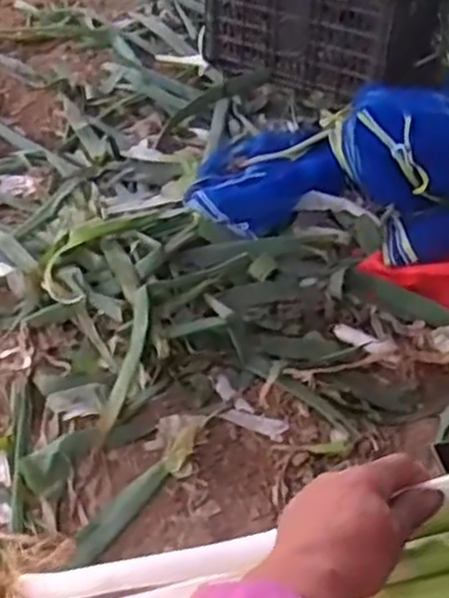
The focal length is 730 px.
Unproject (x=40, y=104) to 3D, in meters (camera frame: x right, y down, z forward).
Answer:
(-0.401, -0.424, 1.586)

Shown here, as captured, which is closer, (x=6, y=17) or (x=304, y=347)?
(x=304, y=347)

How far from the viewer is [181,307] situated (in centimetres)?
112.1

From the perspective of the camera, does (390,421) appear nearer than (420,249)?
Yes

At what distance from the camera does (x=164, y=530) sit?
3.014 feet

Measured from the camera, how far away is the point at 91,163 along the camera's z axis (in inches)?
55.03

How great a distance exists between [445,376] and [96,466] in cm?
54.3

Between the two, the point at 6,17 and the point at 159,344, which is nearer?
the point at 159,344

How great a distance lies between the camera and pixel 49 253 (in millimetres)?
1191

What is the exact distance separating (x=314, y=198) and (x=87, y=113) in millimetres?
567

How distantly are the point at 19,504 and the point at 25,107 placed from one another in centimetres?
95.9

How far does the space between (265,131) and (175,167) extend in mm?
233

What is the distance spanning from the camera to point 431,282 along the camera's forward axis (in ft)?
3.940

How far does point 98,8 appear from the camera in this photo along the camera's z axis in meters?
1.947

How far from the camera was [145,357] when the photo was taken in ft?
3.550

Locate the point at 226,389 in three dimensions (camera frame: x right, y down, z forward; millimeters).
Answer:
(3, 133, 1069)

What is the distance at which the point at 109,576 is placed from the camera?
1.628 feet

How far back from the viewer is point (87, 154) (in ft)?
4.814

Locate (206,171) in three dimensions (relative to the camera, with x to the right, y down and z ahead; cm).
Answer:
(-3.4, -24.3, 138.7)

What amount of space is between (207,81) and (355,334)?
80.1 centimetres

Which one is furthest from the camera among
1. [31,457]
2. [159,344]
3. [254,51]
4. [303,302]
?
[254,51]

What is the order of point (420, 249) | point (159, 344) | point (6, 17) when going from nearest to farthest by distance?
point (159, 344)
point (420, 249)
point (6, 17)

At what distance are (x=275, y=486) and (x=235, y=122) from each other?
0.835m
